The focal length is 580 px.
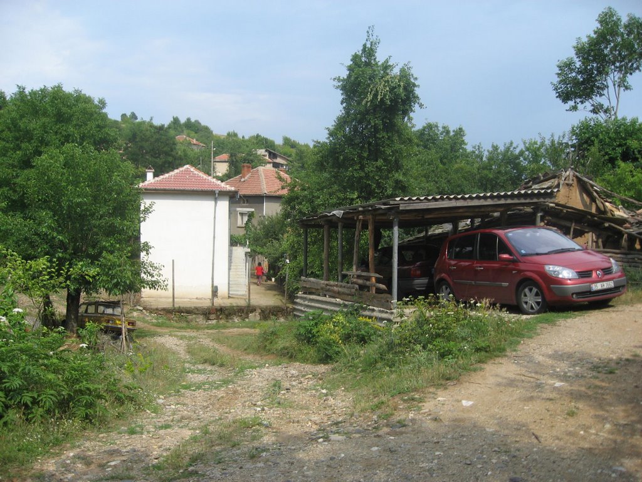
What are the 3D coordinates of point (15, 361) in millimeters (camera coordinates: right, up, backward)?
(-3572, -1411, -6777)

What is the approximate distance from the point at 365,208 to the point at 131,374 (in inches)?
229

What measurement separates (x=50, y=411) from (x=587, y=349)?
7152mm

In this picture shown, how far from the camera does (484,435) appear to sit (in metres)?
5.77

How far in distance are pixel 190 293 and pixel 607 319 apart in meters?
21.1

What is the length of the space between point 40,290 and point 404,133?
15873 millimetres

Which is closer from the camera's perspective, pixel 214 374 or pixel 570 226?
pixel 214 374

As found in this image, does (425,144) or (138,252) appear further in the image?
(425,144)

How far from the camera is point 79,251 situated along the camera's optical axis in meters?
17.8

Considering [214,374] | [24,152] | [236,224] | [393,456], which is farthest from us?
[236,224]

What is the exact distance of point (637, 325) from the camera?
30.0ft

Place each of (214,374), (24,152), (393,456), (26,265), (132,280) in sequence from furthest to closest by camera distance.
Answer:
(24,152), (132,280), (214,374), (26,265), (393,456)

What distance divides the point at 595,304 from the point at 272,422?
695 centimetres

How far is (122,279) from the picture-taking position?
1689 centimetres

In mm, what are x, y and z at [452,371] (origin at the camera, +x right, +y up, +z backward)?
(1787, -1770, -7891)

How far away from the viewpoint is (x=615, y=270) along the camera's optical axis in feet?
34.2

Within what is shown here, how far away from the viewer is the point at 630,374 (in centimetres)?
698

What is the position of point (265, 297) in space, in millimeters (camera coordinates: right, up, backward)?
(-2769, -2831, -28938)

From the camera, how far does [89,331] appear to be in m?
8.98

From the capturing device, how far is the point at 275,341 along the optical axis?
13844 millimetres

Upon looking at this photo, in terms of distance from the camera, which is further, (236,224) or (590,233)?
(236,224)

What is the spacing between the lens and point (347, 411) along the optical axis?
754 cm

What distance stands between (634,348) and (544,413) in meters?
2.74
